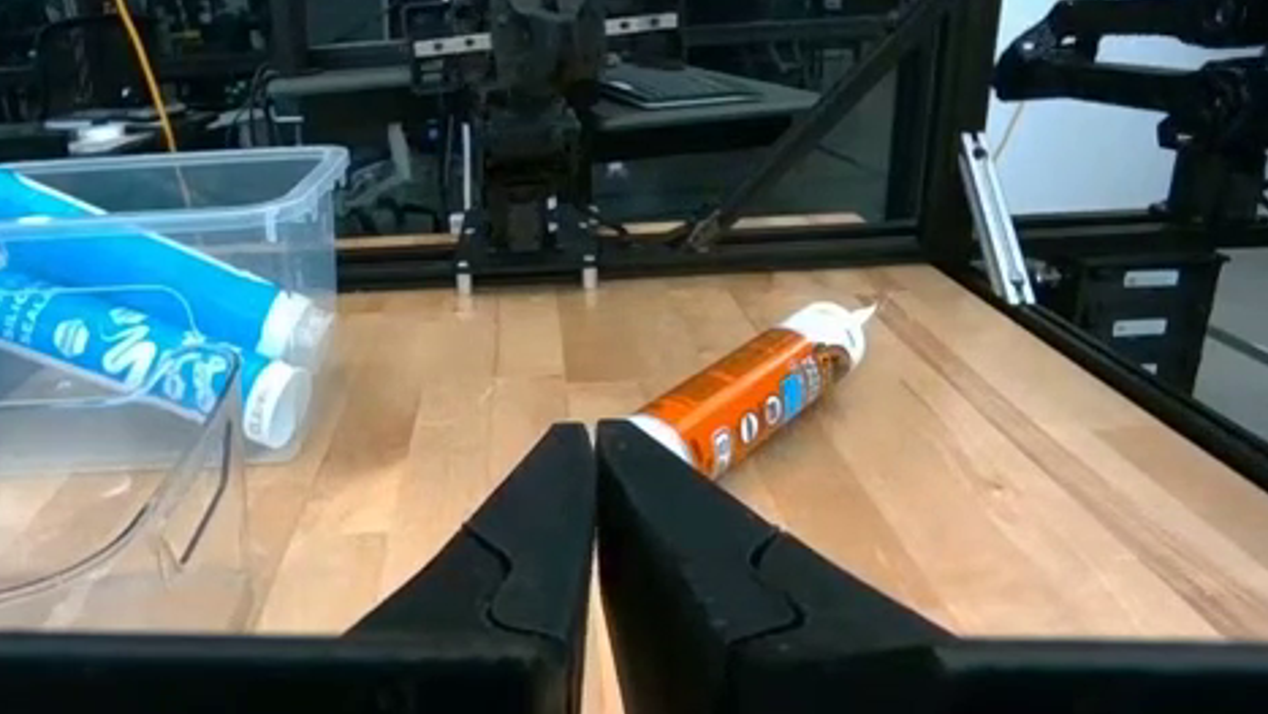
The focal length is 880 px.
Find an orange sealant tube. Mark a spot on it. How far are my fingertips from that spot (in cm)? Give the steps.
Where the fingertips would meet: at (597, 462), depth ~ 11.0 cm
Orange sealant tube: at (720, 411), depth ~ 44.7 cm
Forward = object depth - fingertip depth = 44.7 - 11.0 = 33.7 cm
Right of the fingertips ~ 9.4 cm
Down from the fingertips ~ 3.3 cm
Total distance = sqrt(forward**2 + right**2 + down**2) = sqrt(33.7**2 + 9.4**2 + 3.3**2) = 35.1 cm
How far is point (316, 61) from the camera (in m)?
1.225
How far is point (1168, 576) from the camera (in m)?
0.373
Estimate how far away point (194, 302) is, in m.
0.521
